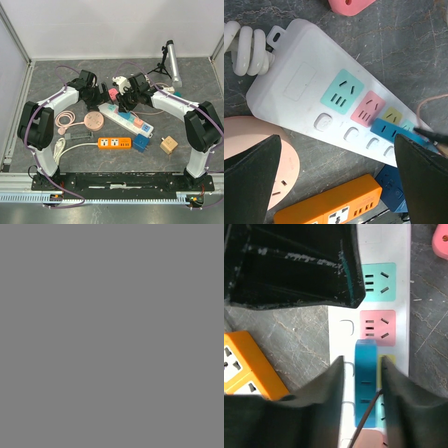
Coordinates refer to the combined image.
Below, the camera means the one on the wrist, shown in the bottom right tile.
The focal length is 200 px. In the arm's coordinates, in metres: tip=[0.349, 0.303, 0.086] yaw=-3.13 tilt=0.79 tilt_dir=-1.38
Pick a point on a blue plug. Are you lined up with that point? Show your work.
Blue plug: pixel (366, 364)
Going straight down, the gripper lands at: (362, 359)
Offset right in the picture ≈ 0.003 m
Offset up in the picture ≈ -0.003 m
Picture right, in the arm's axes = (cos(yaw), sin(yaw)) = (cos(-3.13), sin(-3.13)) = (-1.000, -0.012)
Picture up, in the arm's axes = (-sin(yaw), cos(yaw)) = (0.012, -1.000)
Move = offset right × picture right + offset up × picture up = 0.003 × (-1.000, -0.012) + (-0.003) × (0.012, -1.000) = (-0.003, 0.003) m
Target = tip + move = (0.349, 0.303) + (-0.003, 0.003) = (0.346, 0.306) m
Distance to move = √((-0.003)² + 0.003²) = 0.004 m
Lined up (within 0.02 m)? 0.004 < 0.02, so yes
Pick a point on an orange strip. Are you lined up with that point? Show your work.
Orange strip: pixel (238, 364)
Going straight down, the gripper lands at: (362, 359)
Offset right in the picture ≈ -0.159 m
Offset up in the picture ≈ -0.025 m
Picture right, in the arm's axes = (cos(yaw), sin(yaw)) = (cos(-3.13), sin(-3.13)) = (-1.000, -0.012)
Picture up, in the arm's axes = (-sin(yaw), cos(yaw)) = (0.012, -1.000)
Move = offset right × picture right + offset up × picture up = -0.159 × (-1.000, -0.012) + (-0.025) × (0.012, -1.000) = (0.159, 0.027) m
Target = tip + move = (0.349, 0.303) + (0.159, 0.027) = (0.508, 0.330) m
Distance to move = √(0.159² + 0.027²) = 0.161 m
Lined up (within 0.02 m)? 0.161 ≥ 0.02, so no
